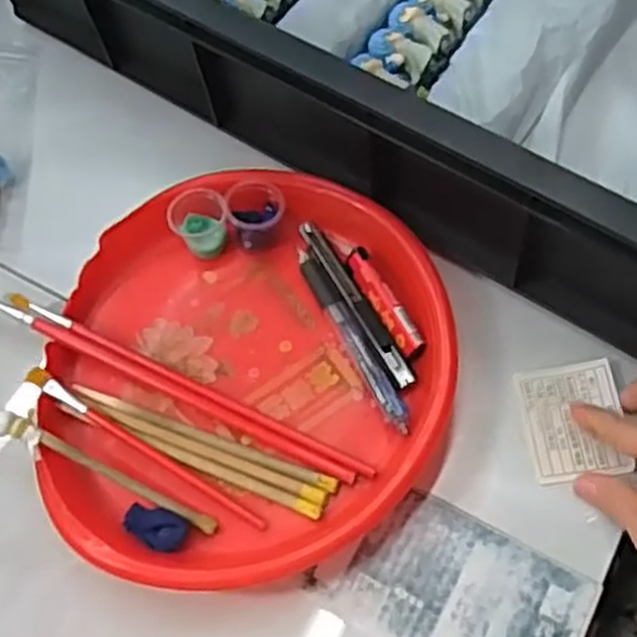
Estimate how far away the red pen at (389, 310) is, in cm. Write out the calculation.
Edge pixels: (351, 249), (419, 354)
True size parallel to the image plane ≈ 7.7 cm
Size in pixels = √((419 − 351)² + (354 − 249)²) = 125 px
Focal length ≈ 800 px
Distance = focal length × true size ÷ size in pixels = 800 × 7.7 ÷ 125 = 49.3 cm
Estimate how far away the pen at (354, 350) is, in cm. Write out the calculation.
Edge pixels: (303, 250), (407, 432)
True size parallel to the image plane ≈ 12.7 cm
Size in pixels = √((407 − 303)² + (432 − 250)²) = 210 px
Distance = focal length × true size ÷ size in pixels = 800 × 12.7 ÷ 210 = 48.4 cm
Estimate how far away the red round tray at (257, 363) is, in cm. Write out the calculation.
Edge pixels: (40, 403), (455, 400)
True size parallel to the image plane ≈ 24.7 cm
Size in pixels = √((455 − 40)² + (403 − 400)²) = 415 px
Distance = focal length × true size ÷ size in pixels = 800 × 24.7 ÷ 415 = 47.6 cm
